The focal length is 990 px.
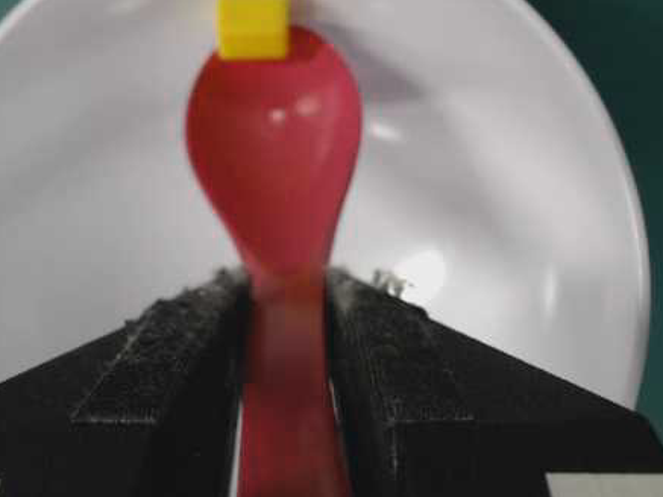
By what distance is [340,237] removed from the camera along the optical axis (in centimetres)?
24.4

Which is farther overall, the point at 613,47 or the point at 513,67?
the point at 613,47

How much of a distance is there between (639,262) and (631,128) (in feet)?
0.23

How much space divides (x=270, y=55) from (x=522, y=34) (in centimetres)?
4.9

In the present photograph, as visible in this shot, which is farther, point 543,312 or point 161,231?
point 161,231

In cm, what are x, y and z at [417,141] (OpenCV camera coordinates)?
(2.1, -2.6, 23.8)

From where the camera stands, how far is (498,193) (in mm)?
223

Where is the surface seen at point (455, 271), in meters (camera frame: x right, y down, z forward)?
(0.029, 0.006, 0.233)

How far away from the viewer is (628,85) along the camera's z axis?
0.24 m

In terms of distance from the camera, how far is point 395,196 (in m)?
0.24

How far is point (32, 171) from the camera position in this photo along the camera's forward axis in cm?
22.8

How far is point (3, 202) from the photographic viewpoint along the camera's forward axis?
0.735 ft

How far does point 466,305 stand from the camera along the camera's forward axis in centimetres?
23.0

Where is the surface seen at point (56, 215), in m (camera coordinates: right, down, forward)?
(-0.065, -0.008, 0.232)

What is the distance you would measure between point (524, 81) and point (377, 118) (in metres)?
0.05

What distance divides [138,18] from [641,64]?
0.12 m

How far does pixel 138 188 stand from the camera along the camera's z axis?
24.1 cm

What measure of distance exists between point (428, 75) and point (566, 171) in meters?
0.04

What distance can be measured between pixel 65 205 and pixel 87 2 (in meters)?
0.05

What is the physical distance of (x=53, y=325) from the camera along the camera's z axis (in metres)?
0.23
